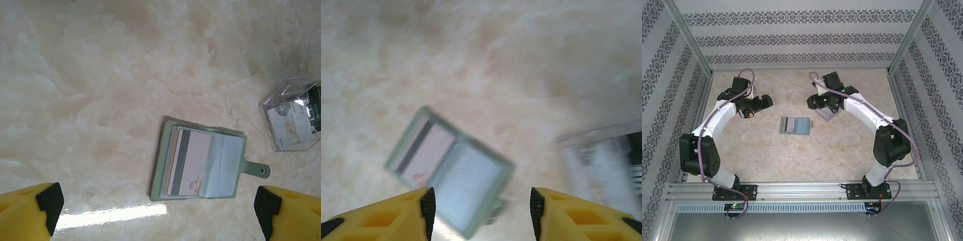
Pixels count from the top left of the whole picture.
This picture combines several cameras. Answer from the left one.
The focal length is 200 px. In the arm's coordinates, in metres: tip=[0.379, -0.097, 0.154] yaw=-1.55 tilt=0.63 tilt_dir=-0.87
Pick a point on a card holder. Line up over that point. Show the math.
Card holder: at (200, 161)
Where the gripper would land: (94, 145)
Offset right in the image ≈ 0.139 m
Offset up in the image ≈ -0.032 m
Image right, in the arm's axes = (cos(yaw), sin(yaw)) = (cos(-1.55), sin(-1.55)) = (0.021, -1.000)
Image up, in the arm's axes = (-sin(yaw), cos(yaw)) = (1.000, 0.021)
Move = offset right * image right + offset up * image up = 0.139 * (0.021, -1.000) + (-0.032) * (1.000, 0.021) = (-0.029, -0.140) m
Target = tip + move = (0.379, -0.097) + (-0.029, -0.140) = (0.350, -0.237) m
Distance to move = sqrt((-0.029)^2 + (-0.140)^2) = 0.143 m
Lined up to begin with (within 0.02 m)? 0.143 >= 0.02, so no
